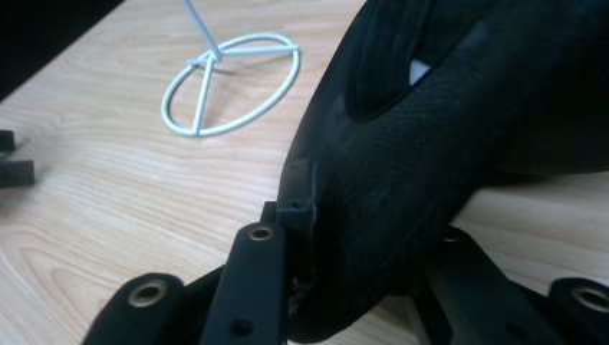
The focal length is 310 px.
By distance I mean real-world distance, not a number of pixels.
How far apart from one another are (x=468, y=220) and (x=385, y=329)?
0.214ft

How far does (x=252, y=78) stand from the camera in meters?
0.28

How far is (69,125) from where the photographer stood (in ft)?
1.11

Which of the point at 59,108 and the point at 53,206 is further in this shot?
the point at 59,108

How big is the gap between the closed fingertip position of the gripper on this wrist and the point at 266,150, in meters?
0.12

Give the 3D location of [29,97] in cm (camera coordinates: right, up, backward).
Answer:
(-37.8, 10.3, -42.6)

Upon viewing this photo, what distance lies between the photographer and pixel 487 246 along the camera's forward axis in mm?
141

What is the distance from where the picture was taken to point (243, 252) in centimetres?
6.6

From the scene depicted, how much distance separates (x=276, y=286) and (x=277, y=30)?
1.022 feet

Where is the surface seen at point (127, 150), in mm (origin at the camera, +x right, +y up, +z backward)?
(-157, 19, -275)

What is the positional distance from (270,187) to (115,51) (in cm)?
37.7

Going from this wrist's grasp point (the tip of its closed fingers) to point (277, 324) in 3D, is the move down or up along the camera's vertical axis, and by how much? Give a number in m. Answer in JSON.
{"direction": "down", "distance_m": 0.017}

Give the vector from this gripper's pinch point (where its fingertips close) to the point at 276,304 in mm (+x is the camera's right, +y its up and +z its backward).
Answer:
(-13, -16, 60)

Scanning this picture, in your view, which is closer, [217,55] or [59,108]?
[217,55]

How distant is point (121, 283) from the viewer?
0.19 metres

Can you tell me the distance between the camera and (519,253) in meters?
0.14

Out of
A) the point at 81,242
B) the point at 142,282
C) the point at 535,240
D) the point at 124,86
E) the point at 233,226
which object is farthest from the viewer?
the point at 124,86

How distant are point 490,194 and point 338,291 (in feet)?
0.39

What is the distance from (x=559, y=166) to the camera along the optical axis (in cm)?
12.0

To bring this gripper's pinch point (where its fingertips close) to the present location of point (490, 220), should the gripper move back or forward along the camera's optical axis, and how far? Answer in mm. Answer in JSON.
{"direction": "forward", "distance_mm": 35}

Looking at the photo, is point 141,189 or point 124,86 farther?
point 124,86

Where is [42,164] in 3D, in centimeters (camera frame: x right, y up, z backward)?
(-25.8, 0.7, -30.6)

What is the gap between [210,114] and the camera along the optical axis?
0.27m

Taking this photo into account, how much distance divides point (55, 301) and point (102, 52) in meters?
0.37

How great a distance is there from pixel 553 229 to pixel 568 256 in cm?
1.2

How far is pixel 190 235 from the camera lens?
0.20 meters

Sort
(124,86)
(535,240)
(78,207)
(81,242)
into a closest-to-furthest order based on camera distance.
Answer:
(535,240) → (81,242) → (78,207) → (124,86)
